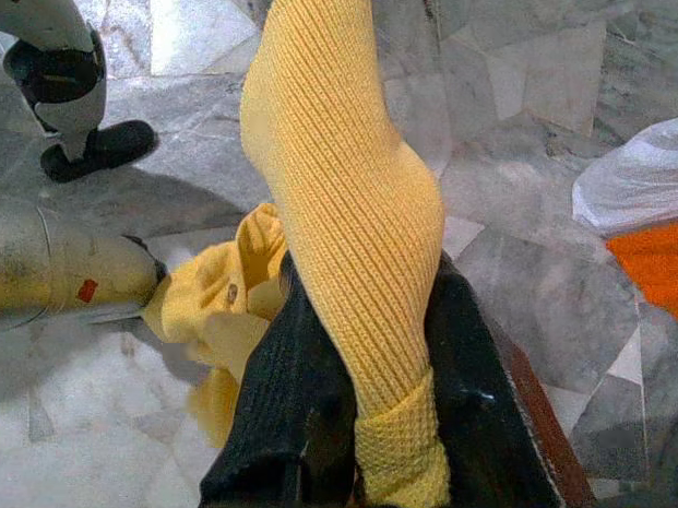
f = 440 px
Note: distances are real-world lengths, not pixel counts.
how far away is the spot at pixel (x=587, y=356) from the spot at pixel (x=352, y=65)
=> They're about 1113 mm apart.
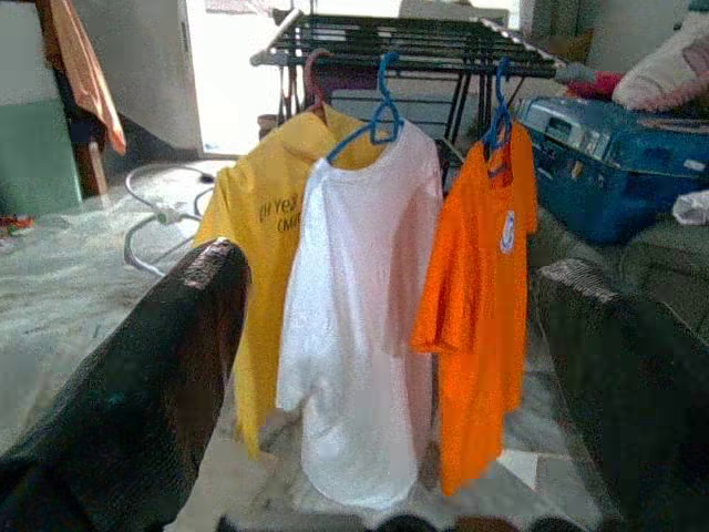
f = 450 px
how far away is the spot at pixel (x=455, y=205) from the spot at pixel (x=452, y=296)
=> They're about 128 mm apart.
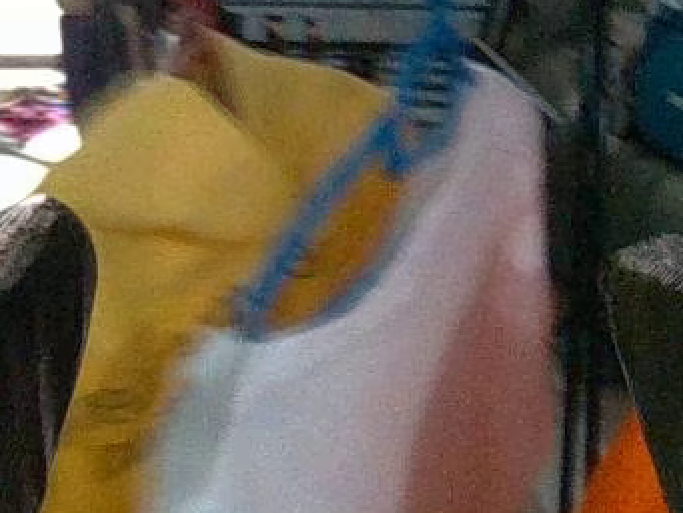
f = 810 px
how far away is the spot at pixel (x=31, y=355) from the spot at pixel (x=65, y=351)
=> They're about 11 mm apart.
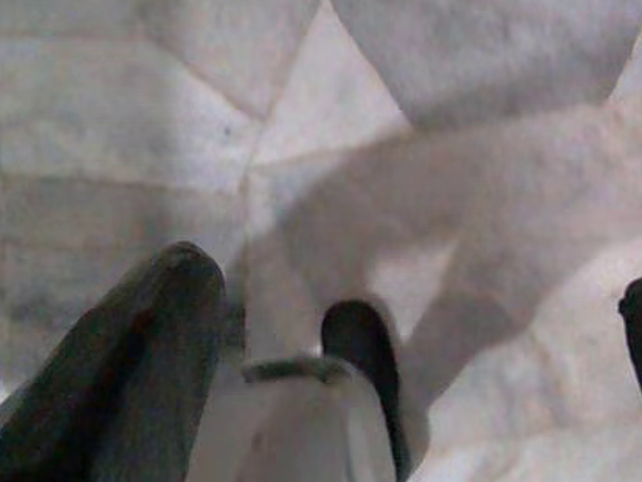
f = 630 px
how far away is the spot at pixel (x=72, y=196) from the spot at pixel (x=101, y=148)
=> They're about 57 mm apart.
